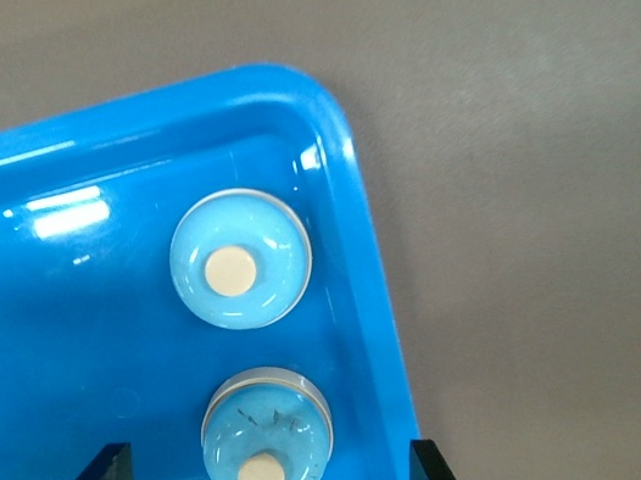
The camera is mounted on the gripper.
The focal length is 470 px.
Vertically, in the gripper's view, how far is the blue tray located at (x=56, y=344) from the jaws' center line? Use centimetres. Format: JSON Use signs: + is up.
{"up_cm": 1.9}
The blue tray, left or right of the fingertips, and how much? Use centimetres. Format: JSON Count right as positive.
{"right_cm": -11.0}
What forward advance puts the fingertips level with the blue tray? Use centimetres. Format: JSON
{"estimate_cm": 7.2}
